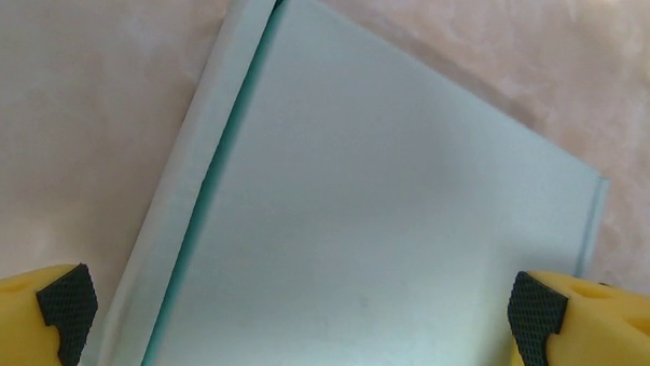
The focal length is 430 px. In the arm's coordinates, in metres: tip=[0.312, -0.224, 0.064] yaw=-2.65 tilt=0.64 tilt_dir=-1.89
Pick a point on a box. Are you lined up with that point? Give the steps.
Box: pixel (391, 217)
Spot straight below the gripper: (282, 275)
Error right in the image ~ 0.032 m
Error up in the image ~ 0.011 m
Image right, in the arm's axes = (cos(yaw), sin(yaw)) = (cos(-2.65), sin(-2.65)) = (-0.882, -0.472)
Image up, in the arm's axes = (-sin(yaw), cos(yaw)) = (0.472, -0.882)
Move = error right * image right + error up * image up = 0.032 * (-0.882, -0.472) + 0.011 * (0.472, -0.882) = (-0.023, -0.025) m
Goal = tip + move = (0.312, -0.224) + (-0.023, -0.025) = (0.289, -0.249) m
Distance to move = sqrt((-0.023)**2 + (-0.025)**2) = 0.034 m
Lined up (within 0.02 m)? 0.034 >= 0.02, so no
